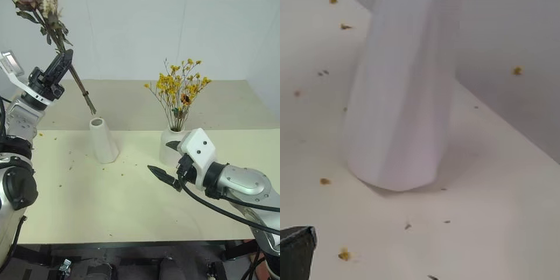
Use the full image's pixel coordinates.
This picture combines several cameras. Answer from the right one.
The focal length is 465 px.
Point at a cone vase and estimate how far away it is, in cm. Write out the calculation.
Pixel: (402, 67)
Endpoints: (360, 62), (454, 79)
Size in the image = sqrt((454 - 360)^2 + (79 - 62)^2) = 96 px
True size: about 6.0 cm
Depth = focal length * true size / size in the image = 465 * 6.0 / 96 = 29.1 cm
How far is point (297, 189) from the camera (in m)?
0.32
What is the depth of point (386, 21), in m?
0.26
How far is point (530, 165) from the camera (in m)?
0.39
